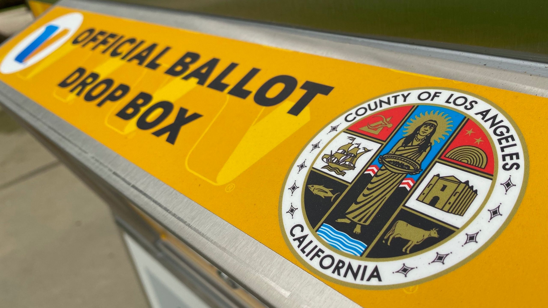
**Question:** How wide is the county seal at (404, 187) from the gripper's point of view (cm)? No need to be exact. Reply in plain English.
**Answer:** The physical width of the county seal at (404, 187) comes out to 14 cm.

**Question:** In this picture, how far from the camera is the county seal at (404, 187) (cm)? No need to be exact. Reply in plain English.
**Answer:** From where the picture was taken, the county seal at (404, 187) is about 28 cm away.

